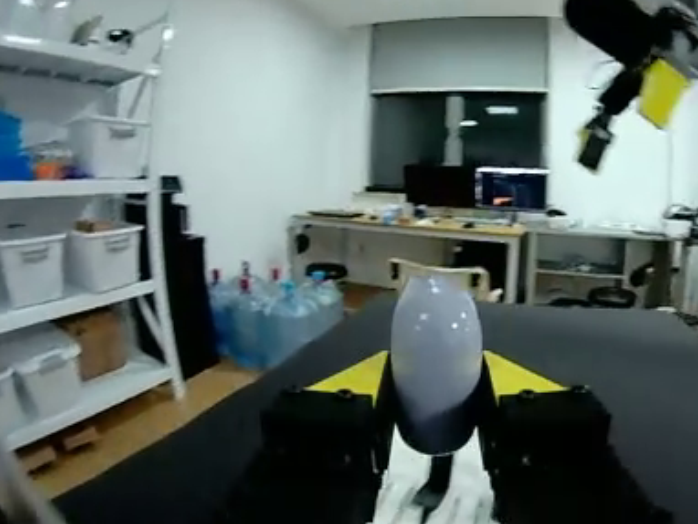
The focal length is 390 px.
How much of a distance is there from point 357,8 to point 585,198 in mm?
2370

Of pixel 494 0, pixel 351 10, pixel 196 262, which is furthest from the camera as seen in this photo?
pixel 351 10

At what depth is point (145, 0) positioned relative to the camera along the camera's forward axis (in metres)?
1.457

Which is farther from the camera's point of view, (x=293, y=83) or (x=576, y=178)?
(x=293, y=83)

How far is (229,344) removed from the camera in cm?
201.0

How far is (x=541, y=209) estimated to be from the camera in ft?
7.932

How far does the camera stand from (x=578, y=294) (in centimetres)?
231.8

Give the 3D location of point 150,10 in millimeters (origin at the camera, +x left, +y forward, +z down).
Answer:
(1134, 1507, -1222)

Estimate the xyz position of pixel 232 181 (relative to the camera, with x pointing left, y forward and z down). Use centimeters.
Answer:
(74.7, 232.6, -47.9)

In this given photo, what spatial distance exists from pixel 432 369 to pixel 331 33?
3478mm

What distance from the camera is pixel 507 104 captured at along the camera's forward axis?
269.8cm

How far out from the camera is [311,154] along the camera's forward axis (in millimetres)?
2999

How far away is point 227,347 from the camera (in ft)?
6.642

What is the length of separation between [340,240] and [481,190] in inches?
49.52

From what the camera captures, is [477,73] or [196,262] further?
[477,73]

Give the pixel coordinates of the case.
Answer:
(435, 345)

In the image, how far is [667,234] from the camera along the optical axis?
1.804m

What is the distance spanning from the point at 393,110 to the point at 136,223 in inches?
93.51
